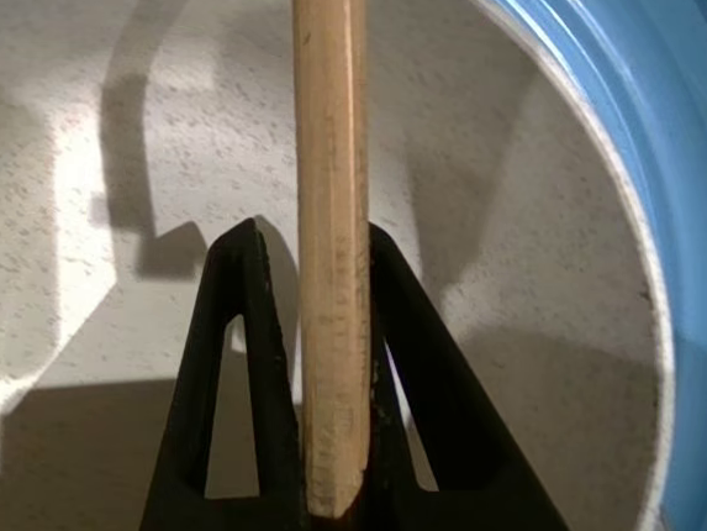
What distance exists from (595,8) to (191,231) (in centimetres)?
9.5

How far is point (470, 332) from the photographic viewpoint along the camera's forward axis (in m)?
0.150

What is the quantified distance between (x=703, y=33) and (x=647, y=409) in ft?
0.286

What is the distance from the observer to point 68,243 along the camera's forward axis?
0.449ft

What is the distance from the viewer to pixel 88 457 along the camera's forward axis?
13.5cm

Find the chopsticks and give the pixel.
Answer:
[330, 136]

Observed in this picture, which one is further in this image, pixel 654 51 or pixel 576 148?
pixel 654 51

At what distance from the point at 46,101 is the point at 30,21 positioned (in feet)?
0.078

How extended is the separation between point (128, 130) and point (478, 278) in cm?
6.8

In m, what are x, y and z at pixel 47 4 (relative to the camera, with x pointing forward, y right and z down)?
(0.105, -0.042, -0.036)

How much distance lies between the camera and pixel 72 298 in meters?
0.136

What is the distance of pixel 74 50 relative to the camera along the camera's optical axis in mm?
120

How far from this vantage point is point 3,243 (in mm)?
132

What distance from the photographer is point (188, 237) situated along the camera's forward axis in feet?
0.475

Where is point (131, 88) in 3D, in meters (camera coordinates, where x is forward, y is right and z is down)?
(0.136, -0.039, -0.031)

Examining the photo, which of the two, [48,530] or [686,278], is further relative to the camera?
[686,278]

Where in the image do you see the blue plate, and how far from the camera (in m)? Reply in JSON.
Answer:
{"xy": [700, 136], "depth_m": 0.173}

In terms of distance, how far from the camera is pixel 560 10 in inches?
6.83
